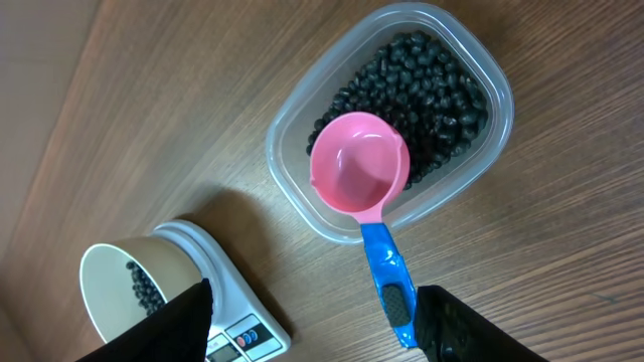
<question>Find the real distance, not the image one, between pixel (81, 256) and pixel (407, 138).
A) 24.7 inches
B) 15.7 inches</question>
<answer>A</answer>
<question>Tell me how far it is between pixel (160, 262) and pixel (107, 315).
A) 1.9 inches
B) 6.0 inches
C) 3.4 inches</question>
<answer>B</answer>
<question>How much distance lies between pixel (390, 145) and pixel (605, 166), point to point?
A) 9.9 inches
B) 5.7 inches</question>
<answer>B</answer>
<question>Estimate how far from the lens pixel (407, 138) is.
A) 20.3 inches
B) 2.2 inches
C) 9.7 inches
D) 4.6 inches</question>
<answer>C</answer>
<question>what depth is pixel (390, 145) at
A) 5.0 inches
B) 9.7 inches</question>
<answer>B</answer>
<question>checking depth order, pixel (81, 256) or pixel (107, 315) nearer the camera?
A) pixel (81, 256)
B) pixel (107, 315)</question>
<answer>B</answer>
<question>quick check: pixel (90, 44) or pixel (605, 166) closer to cam?
A) pixel (605, 166)
B) pixel (90, 44)</question>
<answer>A</answer>
